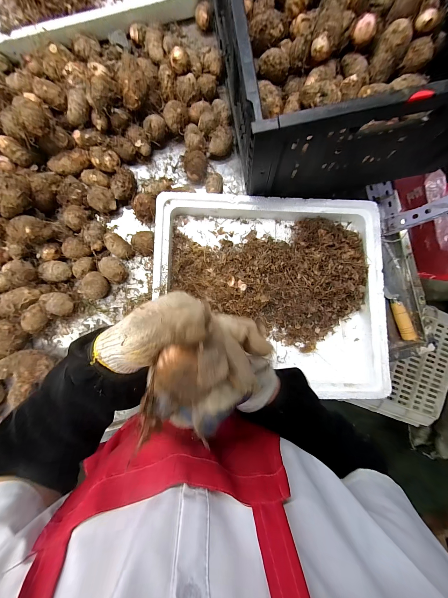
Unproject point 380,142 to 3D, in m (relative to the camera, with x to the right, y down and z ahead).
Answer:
(0.251, -0.252, 0.365)

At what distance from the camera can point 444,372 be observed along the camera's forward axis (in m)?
0.688

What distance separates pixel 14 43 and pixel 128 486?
2.537 ft

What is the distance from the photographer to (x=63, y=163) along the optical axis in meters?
0.435

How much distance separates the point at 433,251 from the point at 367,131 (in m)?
0.515

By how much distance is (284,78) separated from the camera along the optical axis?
40.6 cm

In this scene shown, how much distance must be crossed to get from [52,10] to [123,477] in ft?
2.666

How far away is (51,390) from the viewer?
230mm

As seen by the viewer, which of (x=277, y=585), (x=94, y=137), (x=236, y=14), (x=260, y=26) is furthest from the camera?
(x=94, y=137)

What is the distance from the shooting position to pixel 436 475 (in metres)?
1.078

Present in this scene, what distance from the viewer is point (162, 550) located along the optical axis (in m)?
0.159

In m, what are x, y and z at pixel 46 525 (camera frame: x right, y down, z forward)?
(-0.149, 0.190, 0.190)

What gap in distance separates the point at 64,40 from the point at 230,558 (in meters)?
0.813

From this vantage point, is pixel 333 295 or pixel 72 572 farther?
pixel 333 295

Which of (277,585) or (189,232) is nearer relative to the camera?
(277,585)

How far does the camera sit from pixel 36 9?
0.449 m

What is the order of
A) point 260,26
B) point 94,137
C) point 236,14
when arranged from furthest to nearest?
1. point 94,137
2. point 260,26
3. point 236,14

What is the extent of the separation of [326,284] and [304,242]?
9.5cm

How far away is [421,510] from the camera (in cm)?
110.7

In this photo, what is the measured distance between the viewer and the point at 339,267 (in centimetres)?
43.0

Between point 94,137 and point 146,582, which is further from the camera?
point 94,137

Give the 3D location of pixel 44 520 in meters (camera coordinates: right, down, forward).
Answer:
(-0.156, 0.192, 0.197)

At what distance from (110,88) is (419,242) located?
88.2 centimetres
